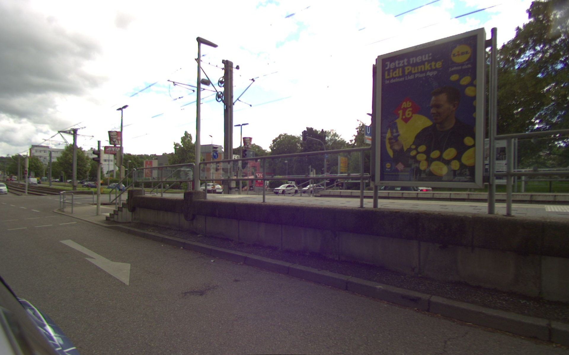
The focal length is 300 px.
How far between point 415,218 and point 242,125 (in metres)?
17.1

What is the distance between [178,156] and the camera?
46394 mm

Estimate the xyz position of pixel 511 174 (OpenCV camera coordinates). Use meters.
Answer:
(2.57, -0.02, 3.29)

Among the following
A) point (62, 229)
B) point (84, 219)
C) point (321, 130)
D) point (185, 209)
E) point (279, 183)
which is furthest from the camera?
point (321, 130)

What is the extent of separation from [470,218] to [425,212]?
1.65ft

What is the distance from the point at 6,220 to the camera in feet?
38.9

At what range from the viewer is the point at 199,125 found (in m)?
7.46

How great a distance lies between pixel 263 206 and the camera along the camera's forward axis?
5.53 meters

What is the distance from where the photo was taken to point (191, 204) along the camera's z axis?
7.11 m

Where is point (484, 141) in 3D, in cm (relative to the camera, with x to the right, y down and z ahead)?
(235, -39, 341)

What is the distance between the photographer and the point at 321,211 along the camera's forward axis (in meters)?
4.65

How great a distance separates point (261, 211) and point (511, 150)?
381 centimetres

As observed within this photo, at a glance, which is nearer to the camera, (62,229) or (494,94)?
(494,94)

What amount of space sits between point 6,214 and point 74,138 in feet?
79.3

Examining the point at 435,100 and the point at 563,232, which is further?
the point at 435,100

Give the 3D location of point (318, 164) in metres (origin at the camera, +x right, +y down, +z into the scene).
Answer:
(8.20, -2.54, 63.35)

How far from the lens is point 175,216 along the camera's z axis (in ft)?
25.4

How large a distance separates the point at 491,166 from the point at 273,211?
128 inches

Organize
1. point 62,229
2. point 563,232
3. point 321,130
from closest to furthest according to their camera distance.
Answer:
point 563,232 → point 62,229 → point 321,130

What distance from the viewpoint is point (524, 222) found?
3.05m

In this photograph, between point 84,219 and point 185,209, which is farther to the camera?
point 84,219

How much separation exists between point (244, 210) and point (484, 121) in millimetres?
4130

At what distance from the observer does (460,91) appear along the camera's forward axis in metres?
3.56
